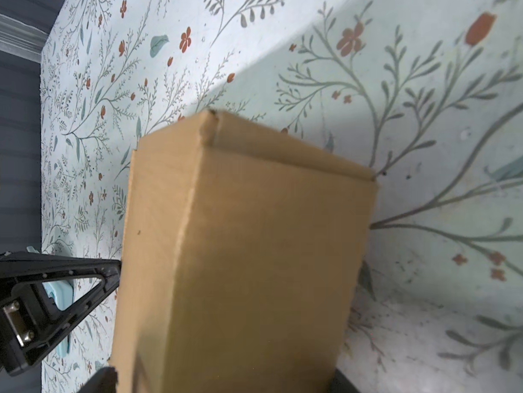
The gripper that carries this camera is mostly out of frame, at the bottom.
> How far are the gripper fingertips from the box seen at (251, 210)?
6.0 centimeters
